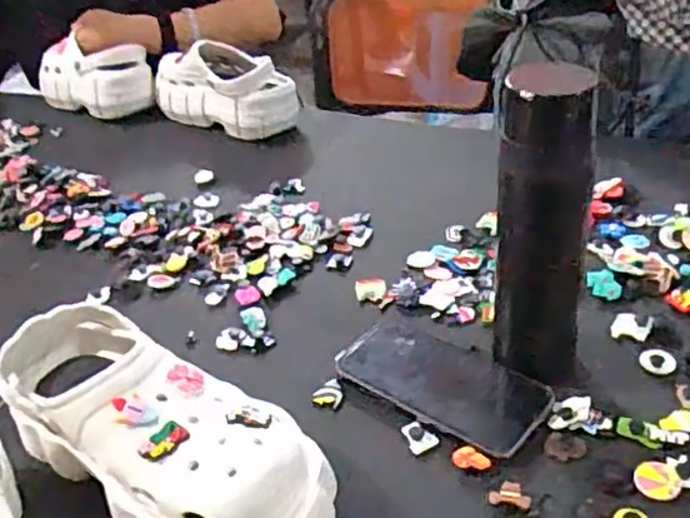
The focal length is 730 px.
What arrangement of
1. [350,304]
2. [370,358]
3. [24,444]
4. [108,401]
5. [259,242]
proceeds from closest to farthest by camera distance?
1. [108,401]
2. [24,444]
3. [370,358]
4. [350,304]
5. [259,242]

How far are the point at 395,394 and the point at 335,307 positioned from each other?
0.425ft

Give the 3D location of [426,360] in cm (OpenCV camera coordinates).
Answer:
(6.6, 8.3, 58.9)

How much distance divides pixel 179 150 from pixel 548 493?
720 mm

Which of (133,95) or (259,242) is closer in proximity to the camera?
(259,242)

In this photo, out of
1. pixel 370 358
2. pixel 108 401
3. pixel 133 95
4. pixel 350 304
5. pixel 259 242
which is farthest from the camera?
pixel 133 95

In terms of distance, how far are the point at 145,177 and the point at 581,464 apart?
2.092 ft

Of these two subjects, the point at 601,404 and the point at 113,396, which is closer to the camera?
the point at 113,396

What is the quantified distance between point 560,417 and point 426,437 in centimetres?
9.7

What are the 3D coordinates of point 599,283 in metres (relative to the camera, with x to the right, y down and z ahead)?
(0.228, 0.022, 0.649)

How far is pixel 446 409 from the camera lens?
54.4 cm

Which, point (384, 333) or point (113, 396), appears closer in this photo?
point (113, 396)

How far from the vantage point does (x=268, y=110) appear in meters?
0.974

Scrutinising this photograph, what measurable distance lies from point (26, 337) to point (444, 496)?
1.028 ft

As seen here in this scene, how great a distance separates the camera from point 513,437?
1.697 ft

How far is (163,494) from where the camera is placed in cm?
42.9

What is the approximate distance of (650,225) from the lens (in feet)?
2.375

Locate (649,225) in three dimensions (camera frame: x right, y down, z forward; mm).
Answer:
(305, -33, 726)

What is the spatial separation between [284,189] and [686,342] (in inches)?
18.30

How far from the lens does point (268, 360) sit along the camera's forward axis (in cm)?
62.2

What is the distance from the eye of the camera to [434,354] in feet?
1.949

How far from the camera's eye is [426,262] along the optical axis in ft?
2.309

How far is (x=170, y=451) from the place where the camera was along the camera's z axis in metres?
0.436
